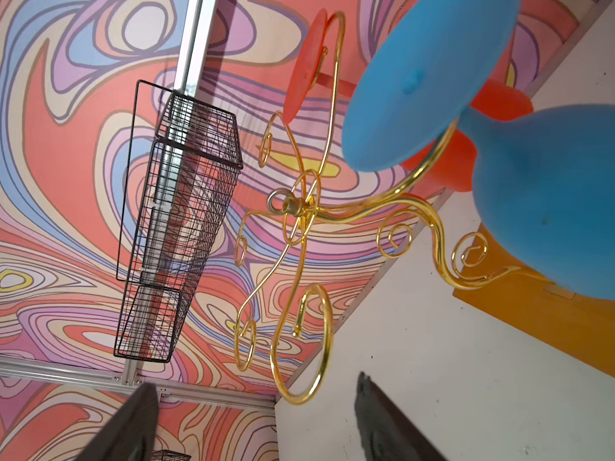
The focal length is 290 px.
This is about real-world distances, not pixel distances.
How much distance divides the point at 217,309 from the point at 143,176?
1.160 feet

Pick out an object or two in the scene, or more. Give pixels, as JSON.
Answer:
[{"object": "blue glass", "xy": [576, 201]}]

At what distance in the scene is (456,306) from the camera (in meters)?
0.470

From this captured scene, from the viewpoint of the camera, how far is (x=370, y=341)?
23.81 inches

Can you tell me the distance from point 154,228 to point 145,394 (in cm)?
43.6

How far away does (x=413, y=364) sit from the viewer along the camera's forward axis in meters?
0.505

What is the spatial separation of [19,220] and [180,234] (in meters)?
0.307

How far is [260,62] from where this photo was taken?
1.312ft

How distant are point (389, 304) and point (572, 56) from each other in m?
0.405

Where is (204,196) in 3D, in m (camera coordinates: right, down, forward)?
(-0.191, -0.058, 0.497)

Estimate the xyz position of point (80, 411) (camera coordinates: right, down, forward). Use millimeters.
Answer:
(-605, 457, 659)

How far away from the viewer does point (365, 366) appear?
0.599 meters

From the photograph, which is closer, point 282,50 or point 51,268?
point 282,50

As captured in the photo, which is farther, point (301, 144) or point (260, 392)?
point (260, 392)

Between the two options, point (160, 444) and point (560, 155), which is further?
point (160, 444)

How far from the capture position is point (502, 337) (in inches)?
16.05

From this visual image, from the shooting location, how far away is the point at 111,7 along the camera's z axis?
32.5 centimetres

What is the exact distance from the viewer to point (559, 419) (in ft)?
1.129
